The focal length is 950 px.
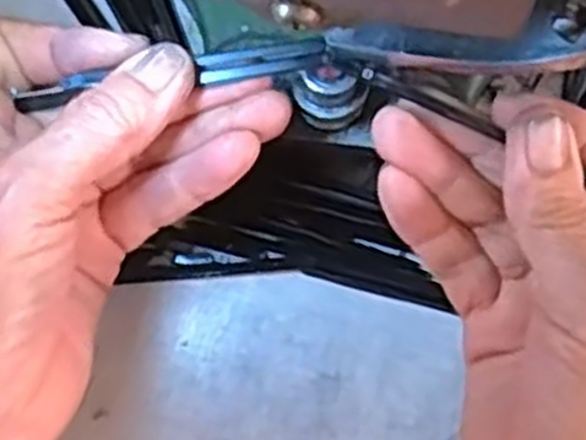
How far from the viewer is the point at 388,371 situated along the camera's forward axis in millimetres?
311

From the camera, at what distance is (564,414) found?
0.23 metres

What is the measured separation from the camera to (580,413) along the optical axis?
0.23 metres

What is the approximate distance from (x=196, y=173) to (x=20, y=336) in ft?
0.22

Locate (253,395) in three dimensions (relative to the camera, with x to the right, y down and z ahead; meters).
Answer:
(-0.012, 0.056, 0.312)

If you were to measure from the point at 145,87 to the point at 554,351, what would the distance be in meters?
0.13

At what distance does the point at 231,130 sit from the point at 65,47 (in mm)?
53

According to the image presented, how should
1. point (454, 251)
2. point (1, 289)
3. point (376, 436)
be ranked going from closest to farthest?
point (1, 289)
point (454, 251)
point (376, 436)

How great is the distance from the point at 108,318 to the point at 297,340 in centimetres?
6.3

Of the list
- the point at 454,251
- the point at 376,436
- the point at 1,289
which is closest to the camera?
the point at 1,289

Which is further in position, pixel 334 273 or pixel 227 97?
pixel 334 273

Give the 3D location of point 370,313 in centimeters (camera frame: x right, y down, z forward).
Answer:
(2.6, 3.1, 31.6)

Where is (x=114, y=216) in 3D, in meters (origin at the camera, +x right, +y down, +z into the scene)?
(-0.052, -0.001, 0.283)

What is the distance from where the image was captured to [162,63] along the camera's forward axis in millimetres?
263

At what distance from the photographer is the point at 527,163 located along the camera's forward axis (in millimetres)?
249

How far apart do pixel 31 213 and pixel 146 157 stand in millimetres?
51

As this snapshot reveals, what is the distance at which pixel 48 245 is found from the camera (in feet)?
0.79

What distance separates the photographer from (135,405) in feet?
1.03

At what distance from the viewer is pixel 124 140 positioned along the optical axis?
0.837 feet

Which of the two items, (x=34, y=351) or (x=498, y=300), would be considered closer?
(x=34, y=351)

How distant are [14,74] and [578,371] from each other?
174 mm

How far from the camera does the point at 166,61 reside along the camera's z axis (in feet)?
0.86

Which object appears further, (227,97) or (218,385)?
(218,385)
